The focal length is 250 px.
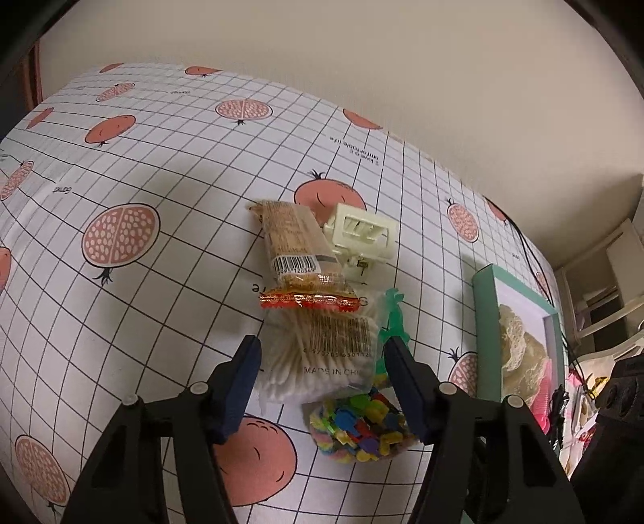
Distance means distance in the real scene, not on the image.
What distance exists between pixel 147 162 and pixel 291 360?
21.8cm

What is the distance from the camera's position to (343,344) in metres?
0.126

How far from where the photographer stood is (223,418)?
63 millimetres

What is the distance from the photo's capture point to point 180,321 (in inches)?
5.33

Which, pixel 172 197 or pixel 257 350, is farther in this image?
pixel 172 197

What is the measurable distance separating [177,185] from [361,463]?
10.06 inches

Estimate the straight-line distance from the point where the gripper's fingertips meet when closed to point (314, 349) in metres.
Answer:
0.010

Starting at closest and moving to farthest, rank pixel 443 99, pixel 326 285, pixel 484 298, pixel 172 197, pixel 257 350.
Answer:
pixel 257 350 → pixel 326 285 → pixel 172 197 → pixel 484 298 → pixel 443 99

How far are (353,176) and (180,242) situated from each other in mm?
183

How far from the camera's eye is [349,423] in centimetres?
12.1

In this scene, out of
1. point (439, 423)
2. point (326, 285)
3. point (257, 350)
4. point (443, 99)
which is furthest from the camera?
point (443, 99)

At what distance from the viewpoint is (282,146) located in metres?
0.233

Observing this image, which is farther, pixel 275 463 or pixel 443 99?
pixel 443 99

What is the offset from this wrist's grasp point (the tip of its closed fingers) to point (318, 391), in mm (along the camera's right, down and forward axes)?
(-1, 21, -17)

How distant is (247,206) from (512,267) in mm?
379

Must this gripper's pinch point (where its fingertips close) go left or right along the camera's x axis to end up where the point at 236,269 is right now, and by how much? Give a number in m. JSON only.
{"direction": "left", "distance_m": 0.057}

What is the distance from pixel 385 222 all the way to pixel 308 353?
0.388 feet

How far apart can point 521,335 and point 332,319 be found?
0.175 meters

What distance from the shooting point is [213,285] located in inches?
6.00

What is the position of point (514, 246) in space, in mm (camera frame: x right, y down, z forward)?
(342, -54, 337)

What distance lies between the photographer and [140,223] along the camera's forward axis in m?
0.149

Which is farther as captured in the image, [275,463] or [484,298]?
[484,298]

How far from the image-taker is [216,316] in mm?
145

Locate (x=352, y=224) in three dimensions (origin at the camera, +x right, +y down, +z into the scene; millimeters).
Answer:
(23, -38, 177)

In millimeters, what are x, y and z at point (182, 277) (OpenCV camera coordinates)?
(-92, 0, 146)

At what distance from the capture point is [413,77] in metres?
0.272

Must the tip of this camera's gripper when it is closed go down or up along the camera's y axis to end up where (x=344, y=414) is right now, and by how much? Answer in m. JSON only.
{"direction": "down", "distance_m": 0.040}
